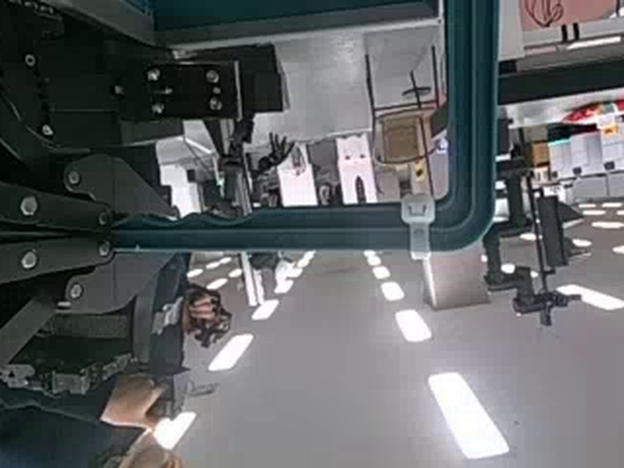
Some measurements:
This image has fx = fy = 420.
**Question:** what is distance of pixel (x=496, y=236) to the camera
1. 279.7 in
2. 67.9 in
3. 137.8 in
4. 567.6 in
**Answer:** 2

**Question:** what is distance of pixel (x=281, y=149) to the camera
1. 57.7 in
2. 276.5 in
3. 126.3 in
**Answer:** 3

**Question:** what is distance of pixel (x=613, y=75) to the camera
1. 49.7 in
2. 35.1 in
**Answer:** 1

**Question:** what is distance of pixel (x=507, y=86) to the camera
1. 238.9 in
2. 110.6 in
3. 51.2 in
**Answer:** 3

